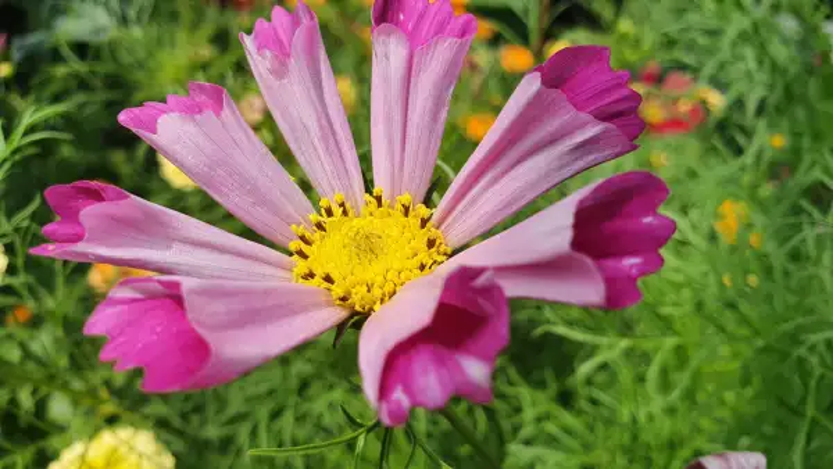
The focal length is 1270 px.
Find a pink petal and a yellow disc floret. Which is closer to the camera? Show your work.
Pink petal: pixel (206, 328), depth ≈ 13.0 cm
Yellow disc floret: pixel (367, 249), depth ≈ 16.2 cm
Comparison: 13.0 < 16.2
Closer to the camera: pink petal
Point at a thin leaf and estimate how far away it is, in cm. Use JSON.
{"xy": [313, 446], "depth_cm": 14.7}
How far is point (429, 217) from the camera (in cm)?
16.5
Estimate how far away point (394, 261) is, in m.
0.159
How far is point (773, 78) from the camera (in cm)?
24.2
